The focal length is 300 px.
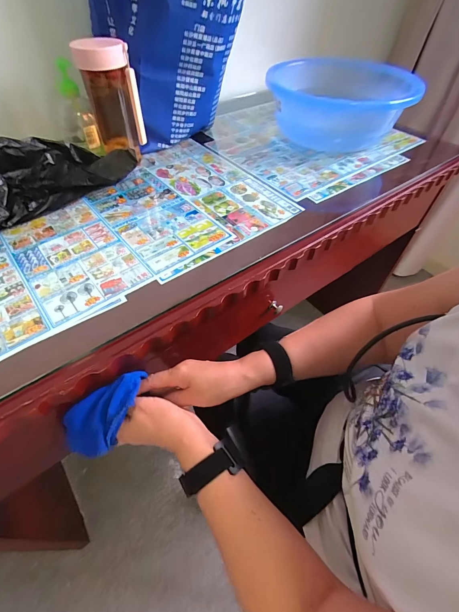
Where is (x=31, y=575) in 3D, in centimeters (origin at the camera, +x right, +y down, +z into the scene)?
(-50.8, 69.0, 77.5)

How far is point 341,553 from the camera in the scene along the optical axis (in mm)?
338

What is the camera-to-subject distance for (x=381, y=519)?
0.201 metres

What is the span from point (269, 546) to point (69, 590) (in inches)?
33.70

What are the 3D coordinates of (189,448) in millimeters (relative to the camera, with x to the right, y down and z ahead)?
(-44, 151, 321)

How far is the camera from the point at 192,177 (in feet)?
1.928

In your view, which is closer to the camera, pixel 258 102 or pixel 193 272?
pixel 193 272

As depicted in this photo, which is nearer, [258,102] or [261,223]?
[261,223]

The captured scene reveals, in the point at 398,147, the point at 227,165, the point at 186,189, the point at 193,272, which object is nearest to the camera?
the point at 193,272

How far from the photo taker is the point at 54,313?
0.375m

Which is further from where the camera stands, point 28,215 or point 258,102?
point 258,102

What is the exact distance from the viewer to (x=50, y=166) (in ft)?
1.727

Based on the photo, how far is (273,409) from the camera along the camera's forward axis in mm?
510

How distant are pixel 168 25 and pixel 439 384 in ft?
2.094

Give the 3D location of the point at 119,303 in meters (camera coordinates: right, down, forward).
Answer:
(-0.145, -0.004, 0.389)

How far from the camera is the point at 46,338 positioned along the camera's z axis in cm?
35.4

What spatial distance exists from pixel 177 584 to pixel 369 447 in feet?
2.819

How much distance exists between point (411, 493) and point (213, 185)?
0.533m

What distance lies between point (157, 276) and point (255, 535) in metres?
0.315

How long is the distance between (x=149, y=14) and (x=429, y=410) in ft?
2.165

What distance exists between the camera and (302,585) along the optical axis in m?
0.258

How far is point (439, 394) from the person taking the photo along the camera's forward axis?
0.222m

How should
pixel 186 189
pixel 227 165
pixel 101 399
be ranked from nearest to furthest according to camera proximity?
pixel 101 399
pixel 186 189
pixel 227 165
